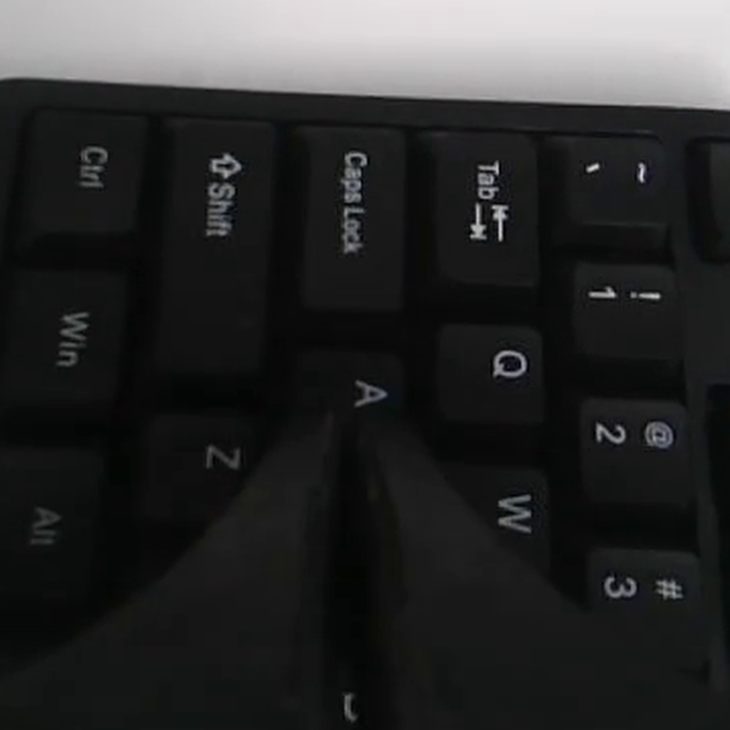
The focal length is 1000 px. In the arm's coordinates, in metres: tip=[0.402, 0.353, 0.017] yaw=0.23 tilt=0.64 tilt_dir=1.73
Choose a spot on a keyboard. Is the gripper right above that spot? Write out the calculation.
Keyboard: pixel (615, 305)
Where the gripper would land: (330, 533)
Gap right in the image ≈ 0.038 m
Gap up in the image ≈ 0.031 m
Image right, in the arm's axes = (cos(yaw), sin(yaw)) = (cos(0.23), sin(0.23)) = (0.974, 0.228)
Image up, in the arm's axes = (-sin(yaw), cos(yaw)) = (-0.228, 0.974)
Move = gap right * image right + gap up * image up = 0.038 * (0.974, 0.228) + 0.031 * (-0.228, 0.974) = (0.030, 0.039) m
Goal = tip + move = (0.402, 0.353) + (0.030, 0.039) = (0.432, 0.392) m
Distance to move = sqrt(0.030^2 + 0.039^2) = 0.049 m
Lined up (within 0.02 m)? 0.049 >= 0.02, so no
